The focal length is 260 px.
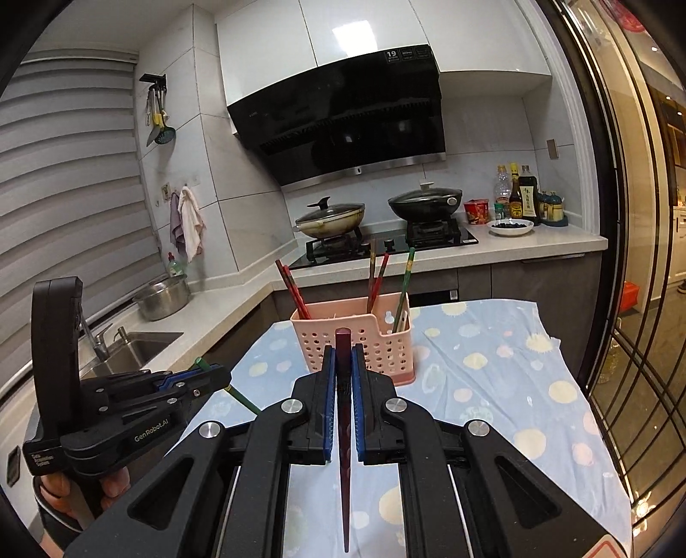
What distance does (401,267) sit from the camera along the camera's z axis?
854 mm

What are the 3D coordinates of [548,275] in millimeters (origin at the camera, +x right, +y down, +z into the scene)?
(718, -48, 738)

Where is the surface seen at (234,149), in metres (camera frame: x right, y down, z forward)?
(-0.502, -0.633, 1.017)

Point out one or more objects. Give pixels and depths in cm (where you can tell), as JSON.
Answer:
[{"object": "dark red chopstick", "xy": [344, 429]}, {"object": "pale stone counter", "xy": [553, 243], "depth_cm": 70.1}, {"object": "slanted black extractor hood", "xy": [343, 125], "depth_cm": 104.3}, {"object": "black gas hob", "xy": [388, 246], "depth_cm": 99.5}, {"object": "steel pot", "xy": [163, 296], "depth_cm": 87.0}, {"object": "hob stand sauce bottles", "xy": [517, 197], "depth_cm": 98.1}]

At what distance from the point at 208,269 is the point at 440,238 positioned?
3.233 feet

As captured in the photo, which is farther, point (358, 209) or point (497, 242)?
point (358, 209)

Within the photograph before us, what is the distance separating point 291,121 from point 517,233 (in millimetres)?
1017

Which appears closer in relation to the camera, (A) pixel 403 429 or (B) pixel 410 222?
(A) pixel 403 429

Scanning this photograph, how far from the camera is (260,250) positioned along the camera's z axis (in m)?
1.195

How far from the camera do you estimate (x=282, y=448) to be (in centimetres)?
6.2

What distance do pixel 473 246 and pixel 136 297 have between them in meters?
1.318

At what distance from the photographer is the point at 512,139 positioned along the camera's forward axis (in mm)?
1035

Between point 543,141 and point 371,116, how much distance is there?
0.873 metres

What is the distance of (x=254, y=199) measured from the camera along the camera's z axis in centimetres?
117.2

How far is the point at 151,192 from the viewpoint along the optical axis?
987 millimetres

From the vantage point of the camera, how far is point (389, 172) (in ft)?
4.197

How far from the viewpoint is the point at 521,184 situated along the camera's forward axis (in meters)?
0.905

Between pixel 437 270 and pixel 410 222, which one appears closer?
pixel 437 270
